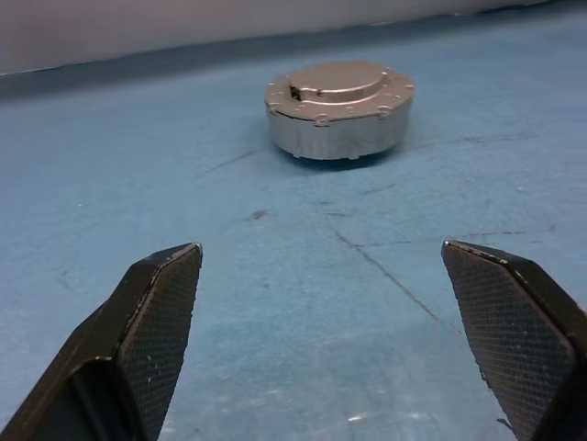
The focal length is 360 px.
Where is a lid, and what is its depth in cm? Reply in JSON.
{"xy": [339, 82], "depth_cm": 22.2}
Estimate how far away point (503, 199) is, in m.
0.179
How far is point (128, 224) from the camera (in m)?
0.203
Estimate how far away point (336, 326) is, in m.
0.142
